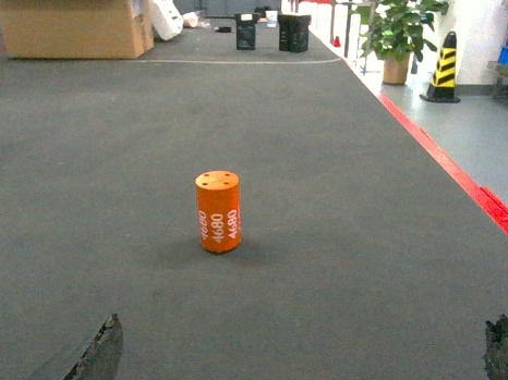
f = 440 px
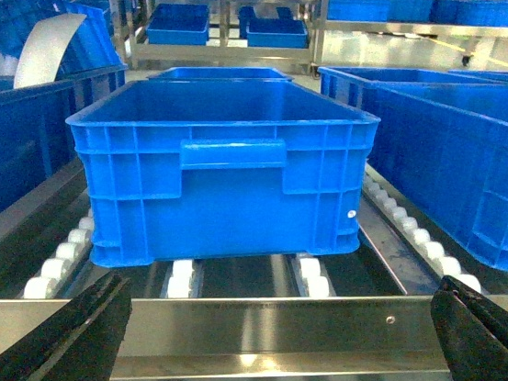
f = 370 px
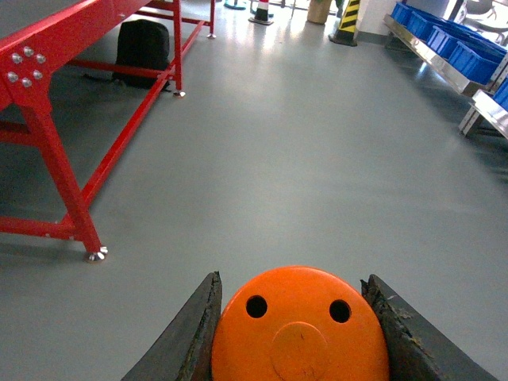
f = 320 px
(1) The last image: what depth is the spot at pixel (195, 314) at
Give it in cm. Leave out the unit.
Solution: 7.3
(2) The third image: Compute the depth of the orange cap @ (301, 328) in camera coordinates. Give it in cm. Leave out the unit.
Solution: 7.7
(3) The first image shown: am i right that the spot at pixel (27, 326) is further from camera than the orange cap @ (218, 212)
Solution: No
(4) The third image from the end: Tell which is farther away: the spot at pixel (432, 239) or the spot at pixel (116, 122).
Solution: spot at pixel (116, 122)
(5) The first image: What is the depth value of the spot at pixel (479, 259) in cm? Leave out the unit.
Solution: 45.7
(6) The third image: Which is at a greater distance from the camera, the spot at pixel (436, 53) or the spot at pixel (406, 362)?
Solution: spot at pixel (436, 53)
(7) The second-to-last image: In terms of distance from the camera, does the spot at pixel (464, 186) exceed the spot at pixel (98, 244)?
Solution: Yes
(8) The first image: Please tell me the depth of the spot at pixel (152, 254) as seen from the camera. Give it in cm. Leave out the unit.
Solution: 46.3
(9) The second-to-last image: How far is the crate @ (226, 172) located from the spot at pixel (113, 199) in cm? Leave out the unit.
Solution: 11.7
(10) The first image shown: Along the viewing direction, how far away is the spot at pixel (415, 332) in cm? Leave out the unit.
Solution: 36.1
